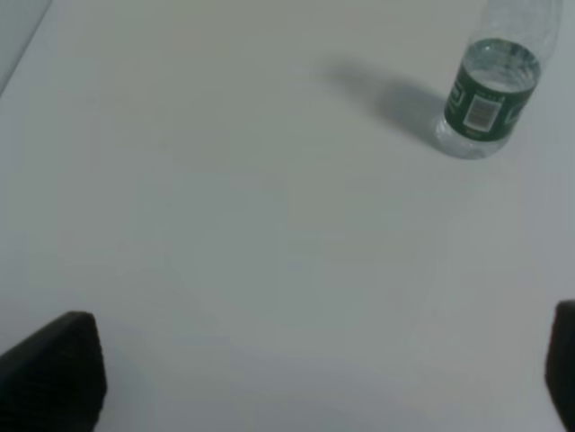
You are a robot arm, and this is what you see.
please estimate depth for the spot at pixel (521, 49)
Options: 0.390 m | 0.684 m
0.390 m
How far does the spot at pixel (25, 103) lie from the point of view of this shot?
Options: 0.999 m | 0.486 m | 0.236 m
0.486 m
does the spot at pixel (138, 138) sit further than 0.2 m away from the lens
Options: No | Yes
Yes
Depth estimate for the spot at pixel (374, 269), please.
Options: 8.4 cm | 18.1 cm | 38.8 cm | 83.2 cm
38.8 cm
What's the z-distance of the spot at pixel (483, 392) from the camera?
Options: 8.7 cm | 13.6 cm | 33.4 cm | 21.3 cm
33.4 cm
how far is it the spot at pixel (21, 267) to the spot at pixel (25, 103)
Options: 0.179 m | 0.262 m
0.179 m
